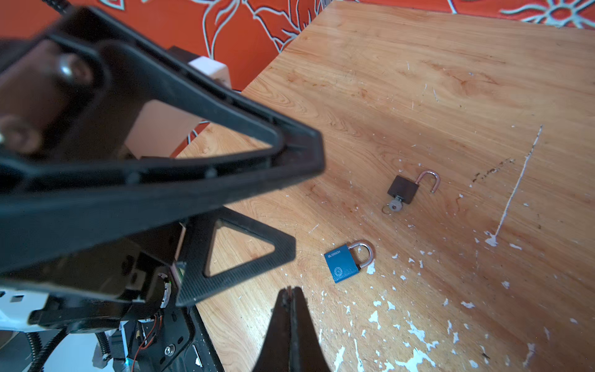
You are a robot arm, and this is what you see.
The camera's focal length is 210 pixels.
The distance separating the dark padlock seen at (403,188) and the blue padlock seen at (344,267) is roughly 13.6 cm.
The depth at the blue padlock seen at (344,267) is 27.4 cm.
The physical length of the blue padlock seen at (344,267) comes to roughly 6.3 cm.
The distance between the lens and the dark padlock seen at (403,188) is 29.7 cm.
